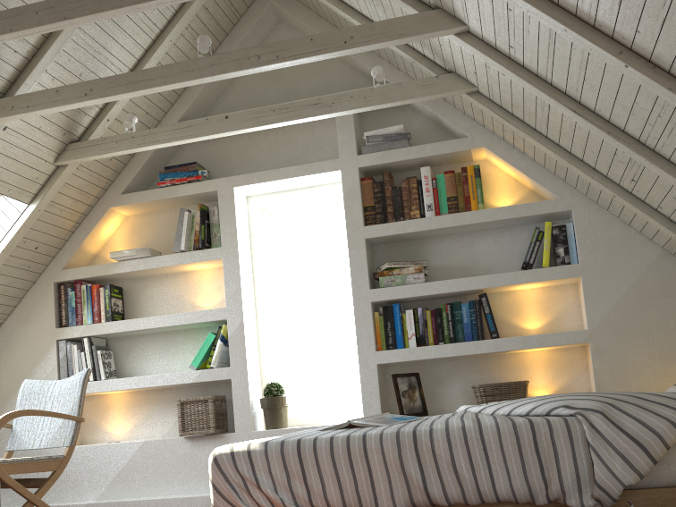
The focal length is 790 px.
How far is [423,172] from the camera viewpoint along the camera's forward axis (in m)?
4.13

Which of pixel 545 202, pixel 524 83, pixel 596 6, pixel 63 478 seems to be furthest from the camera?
pixel 63 478

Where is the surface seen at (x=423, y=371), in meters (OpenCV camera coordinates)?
(0.45, 0.62, 4.11)

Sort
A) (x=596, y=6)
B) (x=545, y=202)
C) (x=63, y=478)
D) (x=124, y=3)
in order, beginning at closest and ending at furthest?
(x=596, y=6) < (x=124, y=3) < (x=545, y=202) < (x=63, y=478)

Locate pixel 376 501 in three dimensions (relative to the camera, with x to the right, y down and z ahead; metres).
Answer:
(0.10, 0.65, 2.03)

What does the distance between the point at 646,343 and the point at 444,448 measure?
2.06 m

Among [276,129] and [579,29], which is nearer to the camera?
[579,29]

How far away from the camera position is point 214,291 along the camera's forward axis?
14.6ft

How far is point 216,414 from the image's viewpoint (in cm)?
415

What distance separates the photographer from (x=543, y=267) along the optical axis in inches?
155

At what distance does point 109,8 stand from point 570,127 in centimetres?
177

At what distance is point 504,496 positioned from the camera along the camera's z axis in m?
1.97

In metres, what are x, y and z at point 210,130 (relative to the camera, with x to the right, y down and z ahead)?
(-0.61, -0.58, 3.82)

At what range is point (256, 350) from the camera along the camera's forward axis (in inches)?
169

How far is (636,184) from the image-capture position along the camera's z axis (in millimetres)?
3225

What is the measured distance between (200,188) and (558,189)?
6.21 feet

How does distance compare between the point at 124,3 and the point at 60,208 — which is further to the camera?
the point at 60,208

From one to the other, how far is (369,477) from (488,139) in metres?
2.41

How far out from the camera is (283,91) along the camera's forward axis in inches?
180

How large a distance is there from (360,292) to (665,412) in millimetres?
2283

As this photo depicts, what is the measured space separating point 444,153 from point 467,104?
0.29 m

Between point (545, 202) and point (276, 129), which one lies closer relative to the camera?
point (545, 202)

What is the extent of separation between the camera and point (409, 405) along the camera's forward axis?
12.7 feet
